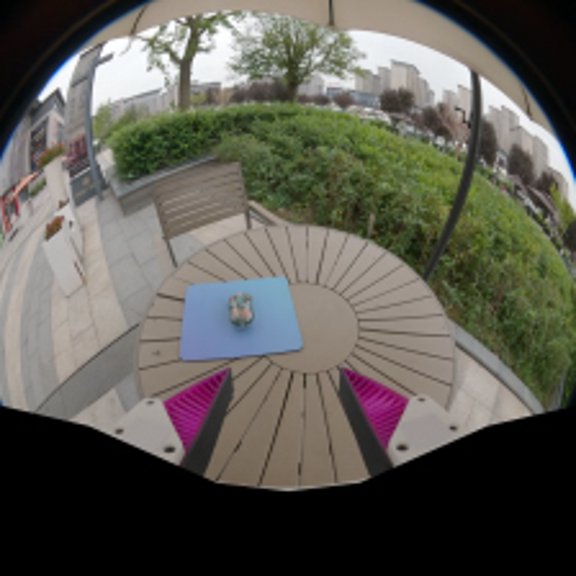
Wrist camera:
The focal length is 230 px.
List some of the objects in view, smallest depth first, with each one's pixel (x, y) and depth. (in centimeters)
- blue mat: [207, 333], 46.1 cm
- small glass jar: [240, 304], 47.7 cm
- brown slatted chair: [207, 194], 101.4 cm

